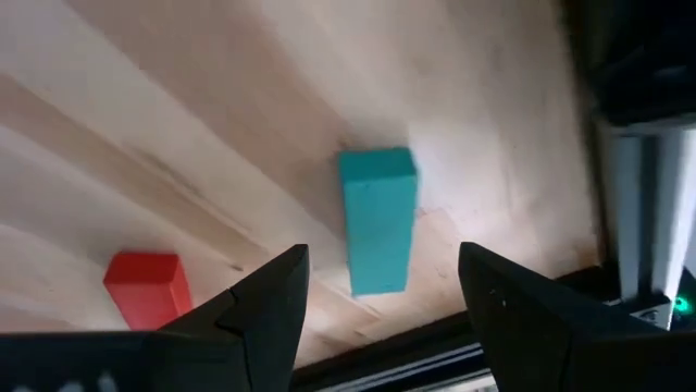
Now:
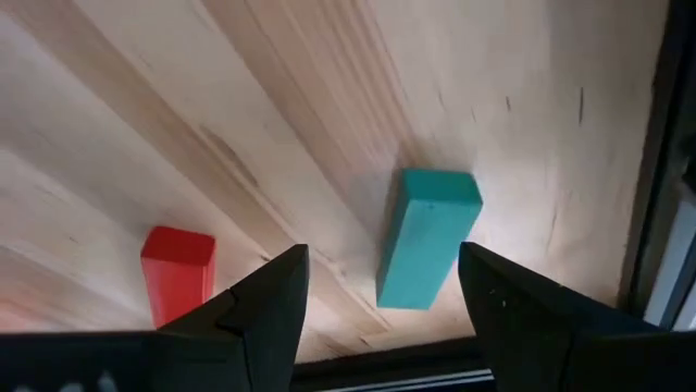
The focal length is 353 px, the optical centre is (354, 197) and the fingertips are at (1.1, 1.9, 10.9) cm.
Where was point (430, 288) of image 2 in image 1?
[398, 265]
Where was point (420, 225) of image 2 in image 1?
[364, 206]
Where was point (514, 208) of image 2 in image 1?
[463, 173]
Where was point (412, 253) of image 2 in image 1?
[368, 235]
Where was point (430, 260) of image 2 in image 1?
[388, 239]
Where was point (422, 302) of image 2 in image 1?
[397, 282]
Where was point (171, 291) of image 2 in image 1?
[144, 310]
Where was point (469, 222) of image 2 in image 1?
[411, 194]
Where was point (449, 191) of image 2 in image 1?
[386, 167]
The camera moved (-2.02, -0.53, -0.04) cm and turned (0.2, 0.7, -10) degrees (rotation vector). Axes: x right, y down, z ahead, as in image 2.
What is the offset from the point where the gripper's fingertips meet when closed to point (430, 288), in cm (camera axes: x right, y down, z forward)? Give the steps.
Same point in image 1: (398, 265)
Lens distortion: small
Without the rotation = (398, 265) rotated by (-0.2, -0.7, 10) degrees = (381, 272)
Parallax in x = 381 - 430 = -49 px
Pixels from centre = 381 - 354 = 27 px
Depth = (focal length * move right - pixels from centre * move ahead) / parallax = (353 * (-2.02) - 27 * (-0.04)) / (-49) = (-713.06 - (-1.08)) / (-49) = -711.98 / (-49) = 14.5 cm
Right of the camera = (x - centre x) * depth / focal length = (430 - 354) * 14.5 / 353 = 3.1 cm
Down from the camera = (y - centre y) * depth / focal length = (288 - 197) * 14.5 / 353 = 3.7 cm
Offset = (right, down, depth) - fingertips = (3.1, 3.7, 14.5) - (1.1, 1.9, 10.9) = (2.0, 1.8, 3.6) cm
Between the fingers? no
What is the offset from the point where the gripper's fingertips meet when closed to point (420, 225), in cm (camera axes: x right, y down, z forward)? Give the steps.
Same point in image 1: (364, 206)
Lens distortion: small
Without the rotation = (364, 206) rotated by (-0.2, -0.7, 10) degrees = (358, 208)
Parallax in x = 358 - 420 = -62 px
Pixels from centre = 358 - 354 = 4 px
Depth = (focal length * move right - pixels from centre * move ahead) / parallax = (353 * (-2.02) - 4 * (-0.04)) / (-62) = (-713.06 - (-0.16)) / (-62) = -712.9 / (-62) = 11.5 cm
Right of the camera = (x - centre x) * depth / focal length = (420 - 354) * 11.5 / 353 = 2.2 cm
Down from the camera = (y - centre y) * depth / focal length = (225 - 197) * 11.5 / 353 = 0.9 cm
Offset = (right, down, depth) - fingertips = (2.2, 0.9, 11.5) - (1.1, 1.9, 10.9) = (1.1, -1.0, 0.6) cm
Between the fingers? maybe
